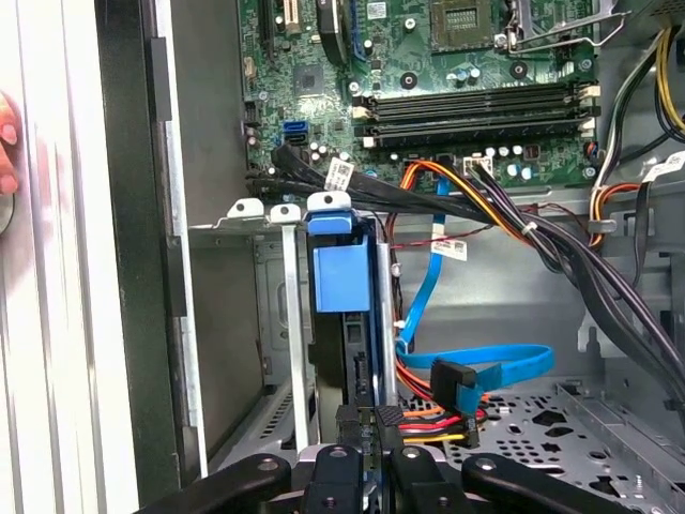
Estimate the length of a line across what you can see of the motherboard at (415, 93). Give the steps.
Real size ≈ 24.3 cm
Edge pixels: (244, 93), (597, 93)
Size in the image = 597 - 244 = 353 px
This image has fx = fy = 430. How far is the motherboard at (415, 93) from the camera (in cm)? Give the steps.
Distance = focal length * real size / size in the image = 430 * 24.3 / 353 = 29.6 cm
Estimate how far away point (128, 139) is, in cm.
16.1
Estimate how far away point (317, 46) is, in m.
0.309
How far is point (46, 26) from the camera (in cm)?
35.1
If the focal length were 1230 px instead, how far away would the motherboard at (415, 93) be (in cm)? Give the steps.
Distance = focal length * real size / size in the image = 1230 * 24.3 / 353 = 84.7 cm
